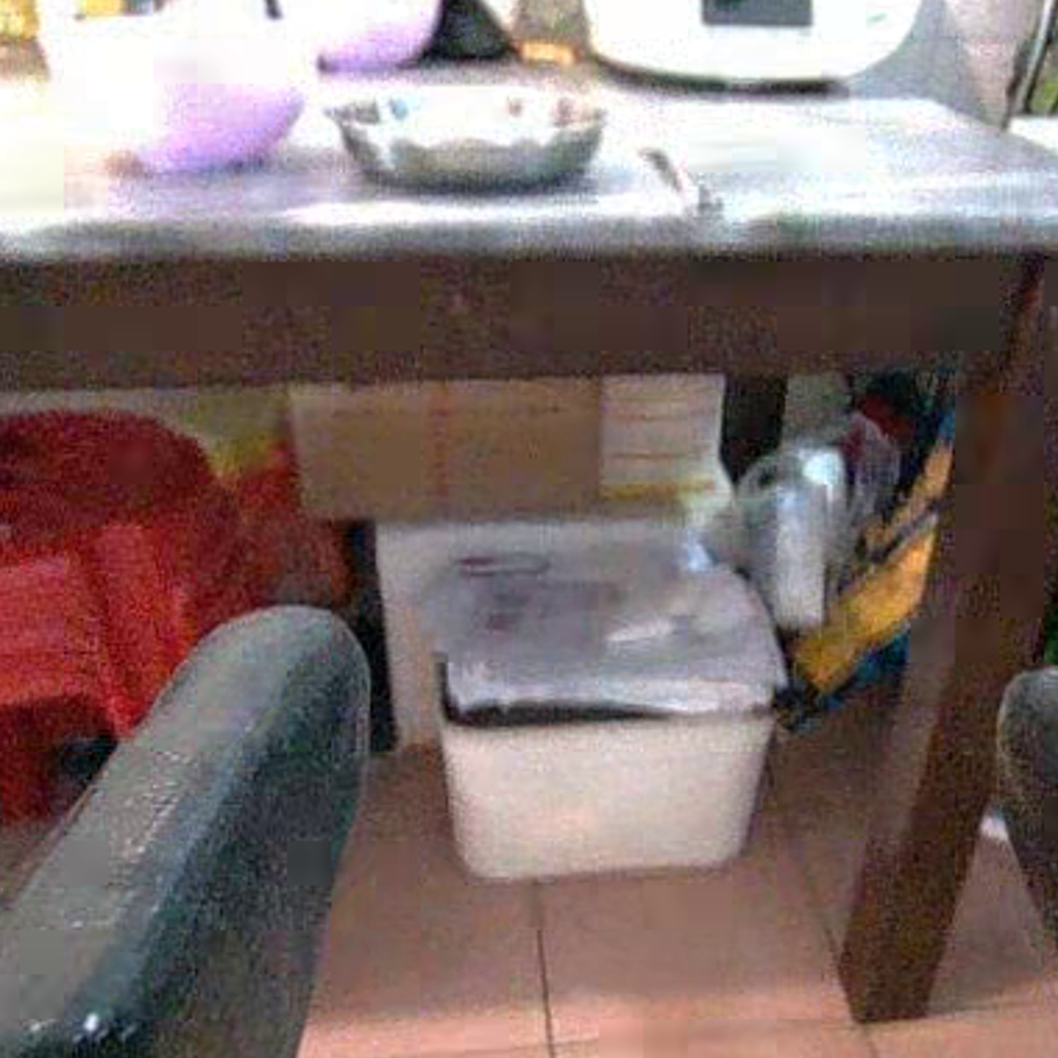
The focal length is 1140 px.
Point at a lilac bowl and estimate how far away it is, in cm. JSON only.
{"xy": [366, 20], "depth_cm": 93.7}
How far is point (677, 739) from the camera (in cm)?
108.6
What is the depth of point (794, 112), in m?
0.844
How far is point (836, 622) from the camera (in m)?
1.181
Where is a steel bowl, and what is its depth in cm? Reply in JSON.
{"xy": [421, 151], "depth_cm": 57.4}
